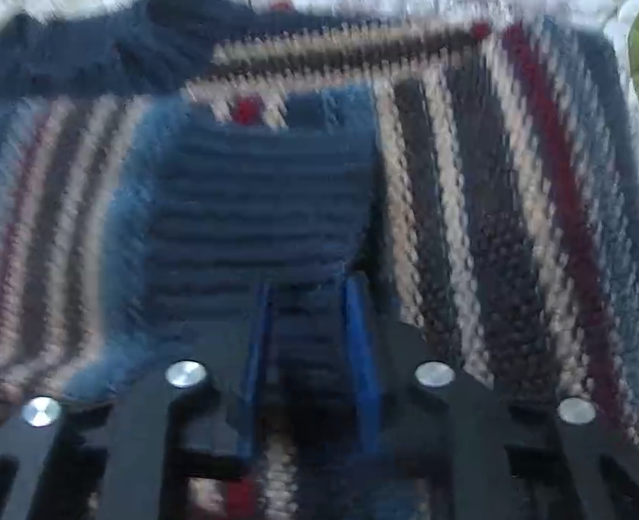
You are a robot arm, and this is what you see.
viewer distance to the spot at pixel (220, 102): 17.5 cm
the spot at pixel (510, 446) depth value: 6.9 cm
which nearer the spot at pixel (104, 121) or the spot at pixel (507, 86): the spot at pixel (507, 86)
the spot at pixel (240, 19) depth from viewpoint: 18.6 cm
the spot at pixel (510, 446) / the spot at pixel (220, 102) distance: 15.8 cm
